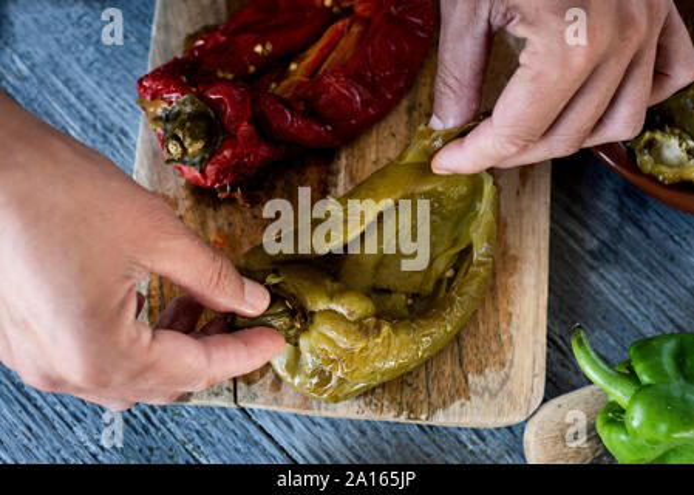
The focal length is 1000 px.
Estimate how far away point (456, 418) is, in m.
0.514
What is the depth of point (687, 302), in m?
0.564
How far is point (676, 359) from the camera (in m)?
0.502
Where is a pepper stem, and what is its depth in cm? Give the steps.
Pixel: (602, 370)
Endpoints: (571, 337), (629, 399)
Span in pixels = sqrt((629 - 571)^2 + (399 - 337)^2) = 85 px
Real span ≈ 4.2 cm
Distance = focal length * real span / span in pixels = 1000 * 4.2 / 85 = 49.4 cm
